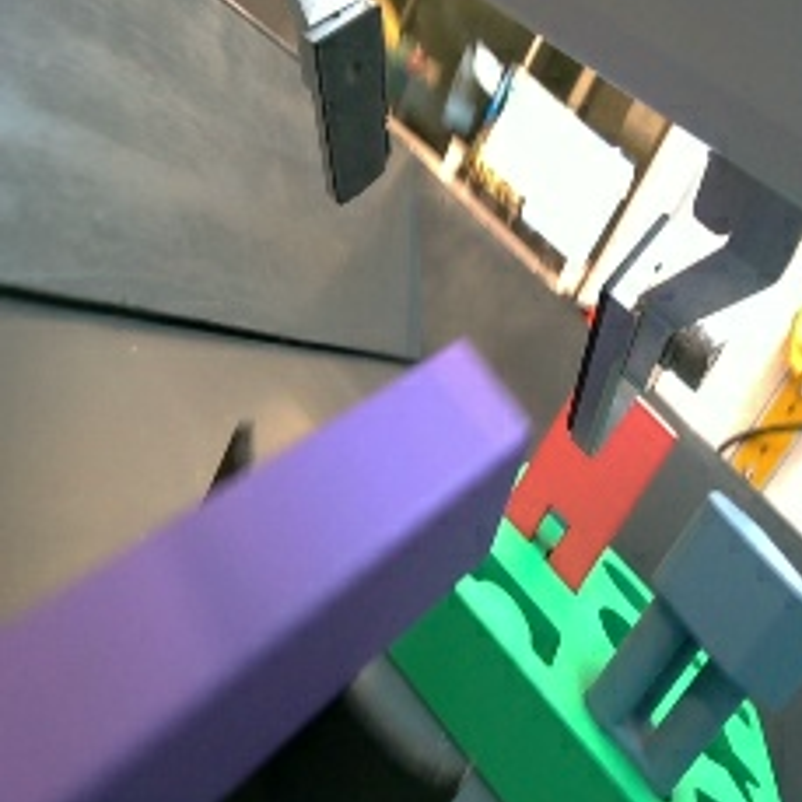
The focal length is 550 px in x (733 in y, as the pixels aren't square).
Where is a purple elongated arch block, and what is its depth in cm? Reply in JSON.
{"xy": [145, 691], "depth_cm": 11.1}
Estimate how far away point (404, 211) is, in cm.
65.1
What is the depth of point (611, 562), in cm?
44.5
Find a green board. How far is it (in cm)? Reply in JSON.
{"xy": [509, 660], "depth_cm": 26.3}
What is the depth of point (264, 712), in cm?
13.7
